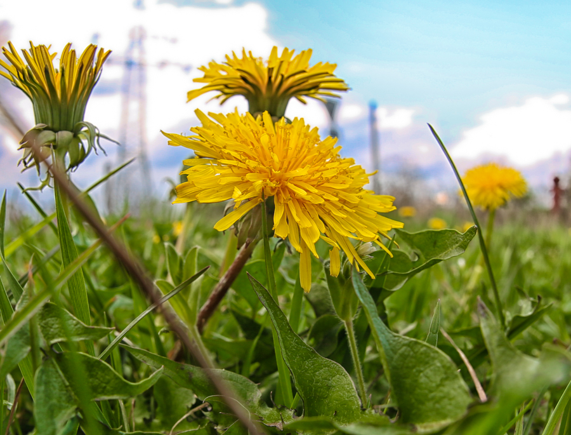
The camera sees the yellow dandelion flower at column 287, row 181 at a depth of 96 mm.
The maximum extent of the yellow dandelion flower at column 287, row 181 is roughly 44 mm.
